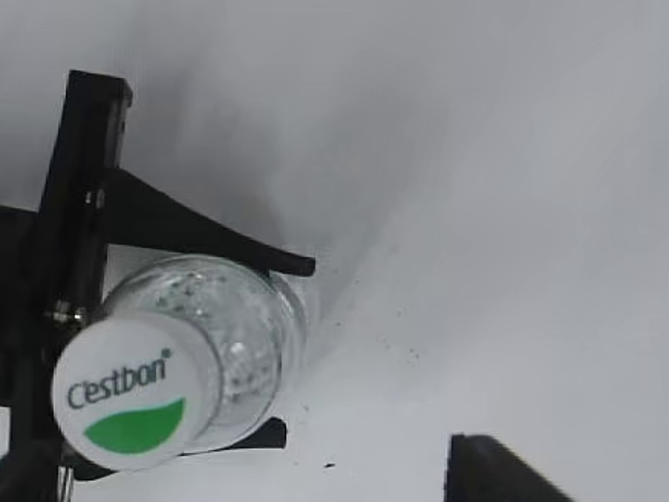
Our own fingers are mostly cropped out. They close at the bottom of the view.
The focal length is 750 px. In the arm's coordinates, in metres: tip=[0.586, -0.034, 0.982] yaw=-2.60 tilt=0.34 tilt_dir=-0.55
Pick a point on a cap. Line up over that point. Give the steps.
Cap: at (132, 401)
Where the gripper would land: (319, 338)
Error right in the picture ≈ -0.028 m
Error up in the picture ≈ 0.010 m, ignoring height (the point only appears below the landing spot because of the viewpoint)
Picture right, in the arm's axes = (cos(yaw), sin(yaw)) = (cos(-2.60), sin(-2.60)) = (-0.857, -0.516)
Picture up, in the arm's axes = (-sin(yaw), cos(yaw)) = (0.516, -0.857)
Move = error right × picture right + error up × picture up = -0.028 × (-0.857, -0.516) + 0.010 × (0.516, -0.857) = (0.029, 0.006) m
New position = tip + move = (0.586, -0.034) + (0.029, 0.006) = (0.615, -0.028) m
Length of the move = √(0.029² + 0.006²) = 0.030 m
Lined up before the move (within 0.02 m)? 0.030 ≥ 0.02, so no
